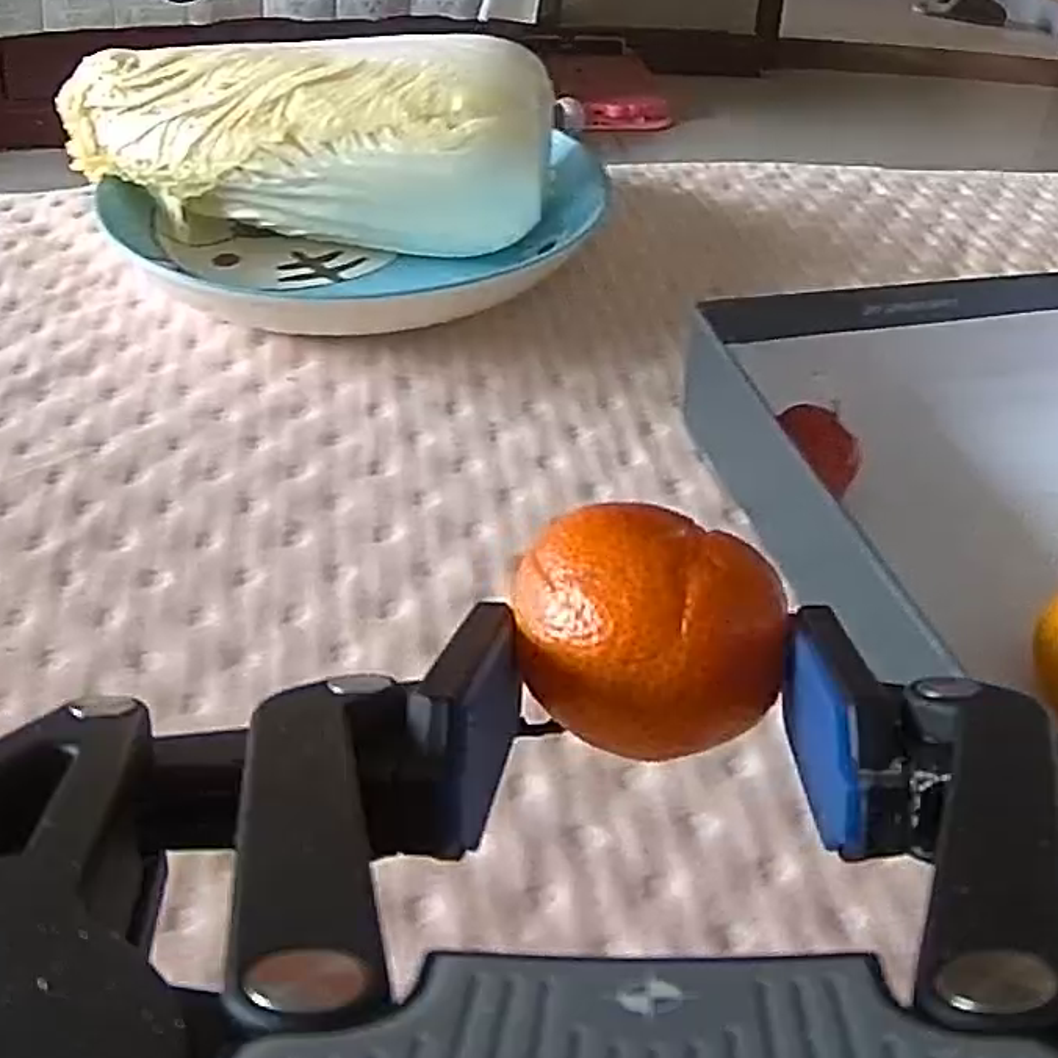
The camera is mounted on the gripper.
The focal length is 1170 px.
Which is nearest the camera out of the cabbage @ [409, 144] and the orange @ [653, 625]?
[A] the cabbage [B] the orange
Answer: B
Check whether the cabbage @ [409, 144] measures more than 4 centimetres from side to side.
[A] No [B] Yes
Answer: B
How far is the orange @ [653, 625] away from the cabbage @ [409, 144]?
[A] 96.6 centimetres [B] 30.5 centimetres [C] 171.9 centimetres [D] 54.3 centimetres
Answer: B
